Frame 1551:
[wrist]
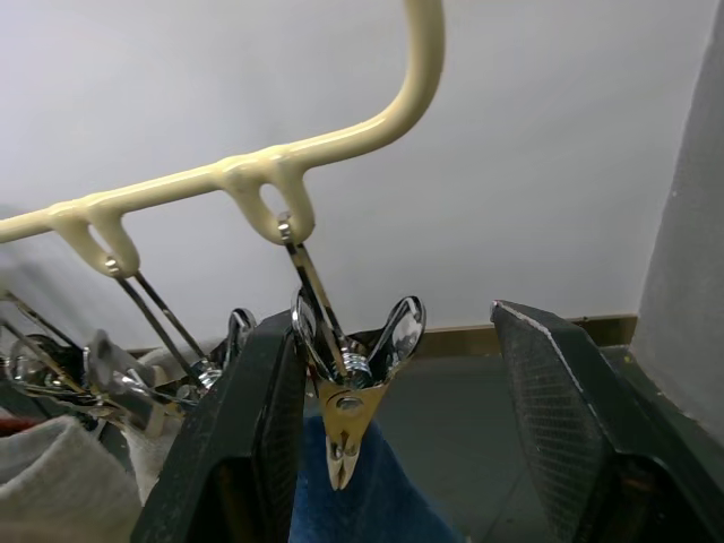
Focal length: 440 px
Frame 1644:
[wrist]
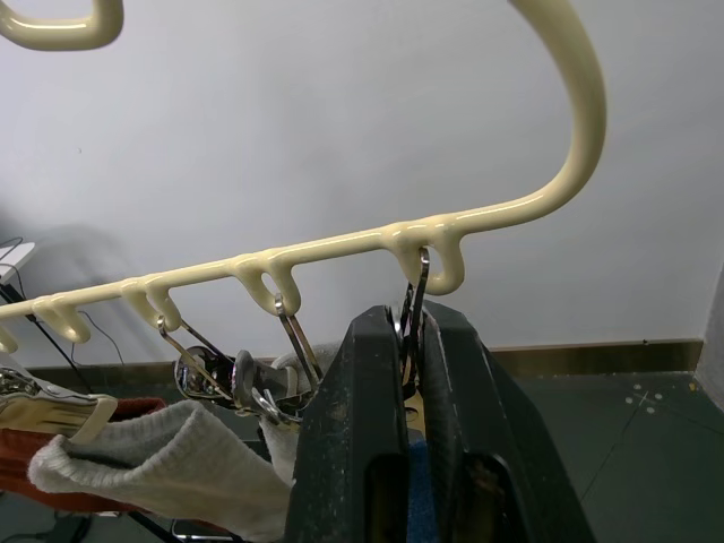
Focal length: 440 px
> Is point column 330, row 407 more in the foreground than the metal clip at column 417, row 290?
yep
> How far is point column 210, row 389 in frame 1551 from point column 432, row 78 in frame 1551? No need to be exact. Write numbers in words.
three inches
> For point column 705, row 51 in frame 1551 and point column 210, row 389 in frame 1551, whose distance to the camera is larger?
point column 705, row 51 in frame 1551
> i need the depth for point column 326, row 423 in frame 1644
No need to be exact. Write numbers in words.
three inches
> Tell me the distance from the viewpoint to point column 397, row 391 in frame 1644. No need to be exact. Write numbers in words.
three inches
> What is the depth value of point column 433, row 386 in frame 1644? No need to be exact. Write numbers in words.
three inches
